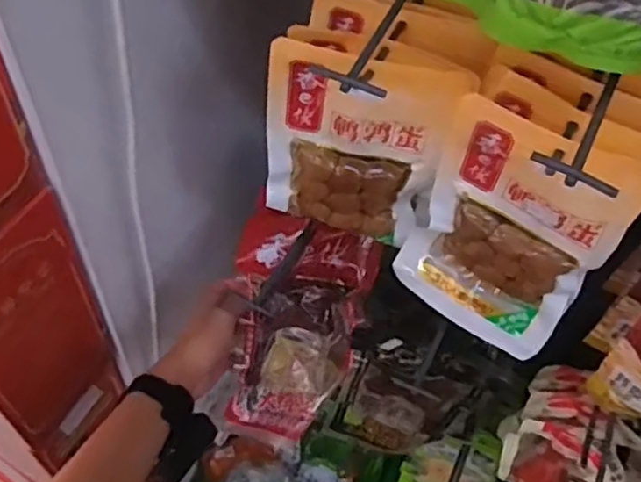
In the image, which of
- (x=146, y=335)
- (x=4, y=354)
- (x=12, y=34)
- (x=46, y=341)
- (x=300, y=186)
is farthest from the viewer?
(x=146, y=335)

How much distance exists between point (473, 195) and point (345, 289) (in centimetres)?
26.9

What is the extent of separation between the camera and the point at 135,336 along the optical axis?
0.73 m

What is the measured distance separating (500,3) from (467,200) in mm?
156

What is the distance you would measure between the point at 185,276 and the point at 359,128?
40.1cm

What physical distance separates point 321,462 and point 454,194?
0.87 meters

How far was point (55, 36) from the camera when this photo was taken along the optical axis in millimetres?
440

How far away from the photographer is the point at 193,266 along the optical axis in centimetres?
78.0

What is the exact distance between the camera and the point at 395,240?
1.660 feet

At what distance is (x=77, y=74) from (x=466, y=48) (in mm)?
268

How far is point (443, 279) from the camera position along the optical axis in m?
0.50

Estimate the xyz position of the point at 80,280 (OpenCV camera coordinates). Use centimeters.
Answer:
(-22.0, 3.6, 60.8)

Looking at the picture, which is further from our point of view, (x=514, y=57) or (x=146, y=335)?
(x=146, y=335)

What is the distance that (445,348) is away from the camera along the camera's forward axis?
2.084 feet

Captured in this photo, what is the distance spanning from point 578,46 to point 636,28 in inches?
0.94

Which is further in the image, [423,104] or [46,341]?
[46,341]

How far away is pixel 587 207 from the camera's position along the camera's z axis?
0.40 metres

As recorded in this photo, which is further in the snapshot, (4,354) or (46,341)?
(46,341)

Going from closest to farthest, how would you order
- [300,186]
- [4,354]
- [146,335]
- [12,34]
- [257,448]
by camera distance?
[12,34] < [300,186] < [4,354] < [146,335] < [257,448]

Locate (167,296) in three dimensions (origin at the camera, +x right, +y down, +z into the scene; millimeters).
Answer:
(-176, 64, 765)

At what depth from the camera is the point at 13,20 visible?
404 mm

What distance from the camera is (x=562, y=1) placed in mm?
298

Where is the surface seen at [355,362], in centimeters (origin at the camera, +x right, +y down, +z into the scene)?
(3.5, 12.1, 66.3)
